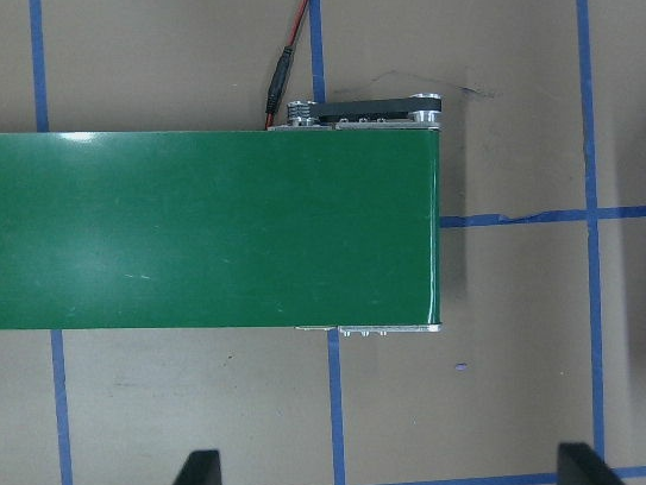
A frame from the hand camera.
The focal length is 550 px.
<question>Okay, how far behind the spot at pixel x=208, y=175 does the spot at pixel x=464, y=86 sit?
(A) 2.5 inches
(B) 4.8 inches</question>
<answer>A</answer>
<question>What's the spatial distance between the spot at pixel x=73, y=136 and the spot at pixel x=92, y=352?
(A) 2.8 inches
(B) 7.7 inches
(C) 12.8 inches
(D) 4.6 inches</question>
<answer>B</answer>
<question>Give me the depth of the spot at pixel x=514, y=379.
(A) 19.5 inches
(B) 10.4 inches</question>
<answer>A</answer>
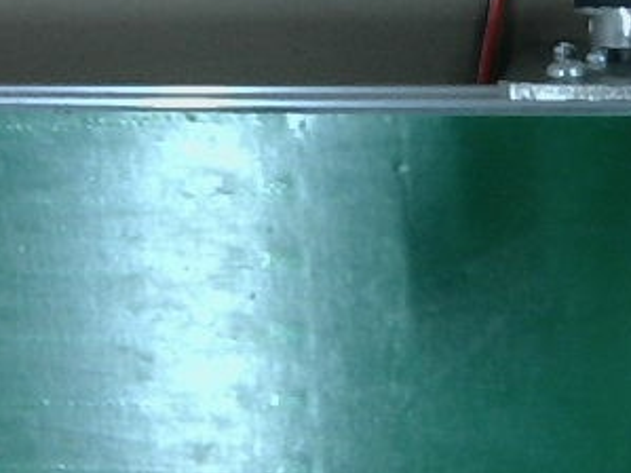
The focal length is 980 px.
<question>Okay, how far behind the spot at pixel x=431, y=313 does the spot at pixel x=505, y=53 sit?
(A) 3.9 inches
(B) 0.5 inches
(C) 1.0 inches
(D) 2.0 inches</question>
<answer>D</answer>
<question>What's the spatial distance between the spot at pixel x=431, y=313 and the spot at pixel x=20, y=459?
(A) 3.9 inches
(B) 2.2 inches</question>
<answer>A</answer>
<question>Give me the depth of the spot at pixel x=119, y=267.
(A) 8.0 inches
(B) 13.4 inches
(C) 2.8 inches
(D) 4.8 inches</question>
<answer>A</answer>
